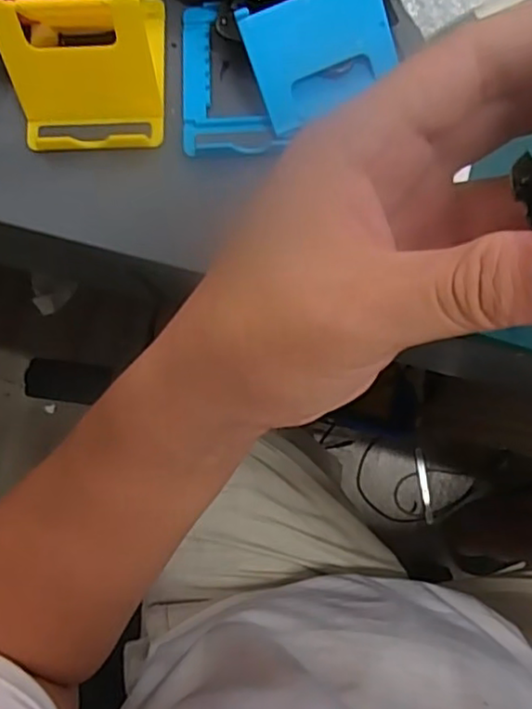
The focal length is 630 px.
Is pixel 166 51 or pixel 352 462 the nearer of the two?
pixel 166 51

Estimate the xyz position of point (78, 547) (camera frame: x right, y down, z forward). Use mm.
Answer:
(-81, 83, 272)

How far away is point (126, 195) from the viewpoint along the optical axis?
326 mm

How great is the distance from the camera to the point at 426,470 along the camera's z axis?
3.253 feet

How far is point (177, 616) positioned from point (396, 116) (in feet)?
1.445

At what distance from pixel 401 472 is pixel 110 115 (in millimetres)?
787

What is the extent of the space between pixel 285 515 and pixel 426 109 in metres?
0.419

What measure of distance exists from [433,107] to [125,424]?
0.142m

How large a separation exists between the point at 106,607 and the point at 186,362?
17.2 cm

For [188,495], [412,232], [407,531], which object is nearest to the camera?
[412,232]

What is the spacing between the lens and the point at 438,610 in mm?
448

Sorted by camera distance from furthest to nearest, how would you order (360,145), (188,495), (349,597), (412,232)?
(349,597) → (188,495) → (412,232) → (360,145)

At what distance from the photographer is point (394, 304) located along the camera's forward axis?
0.160 metres

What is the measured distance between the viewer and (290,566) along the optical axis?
1.708ft

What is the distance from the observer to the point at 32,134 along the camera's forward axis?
0.330 metres

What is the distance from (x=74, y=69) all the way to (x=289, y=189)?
0.183m

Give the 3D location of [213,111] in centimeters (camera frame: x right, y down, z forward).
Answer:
(-2.7, -12.6, 33.2)

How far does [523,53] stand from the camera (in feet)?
0.561

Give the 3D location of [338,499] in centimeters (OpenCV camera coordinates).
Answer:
(6.7, 13.5, 58.3)

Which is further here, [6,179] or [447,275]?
[6,179]

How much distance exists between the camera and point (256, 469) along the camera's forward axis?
0.539m

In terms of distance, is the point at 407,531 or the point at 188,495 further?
the point at 407,531

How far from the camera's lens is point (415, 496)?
3.230 feet
